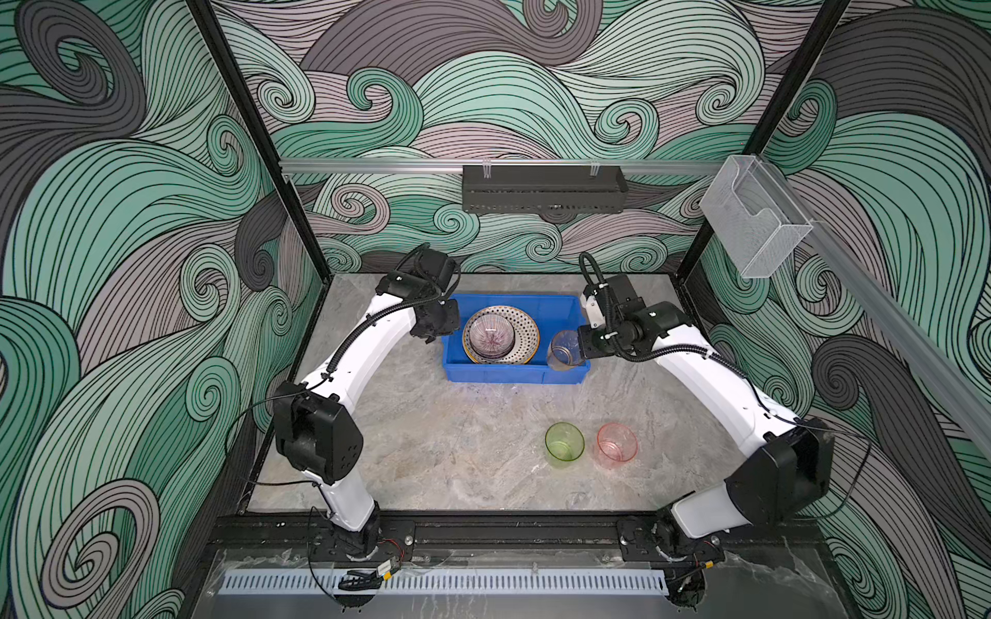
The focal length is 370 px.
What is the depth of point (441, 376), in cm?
98.0
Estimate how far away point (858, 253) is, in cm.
68.7
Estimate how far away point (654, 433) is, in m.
0.898
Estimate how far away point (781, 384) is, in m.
0.867
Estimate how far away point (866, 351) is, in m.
0.675
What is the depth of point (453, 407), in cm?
94.2
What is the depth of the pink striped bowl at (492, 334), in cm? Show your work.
True size ≈ 11.3 cm
Endpoints: (476, 350), (507, 319)
Size in pixels = √((507 − 476)² + (350 − 319)²) = 44 px
Depth = focal length × true size ÷ size in pixels = 370 × 11.3 ÷ 44 = 95.0 cm
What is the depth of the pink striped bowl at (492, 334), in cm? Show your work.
True size ≈ 11.3 cm
Endpoints: (476, 319), (507, 350)
Size in pixels = √((507 − 476)² + (350 − 319)²) = 44 px
Depth = focal length × true size ÷ size in pixels = 370 × 11.3 ÷ 44 = 95.0 cm
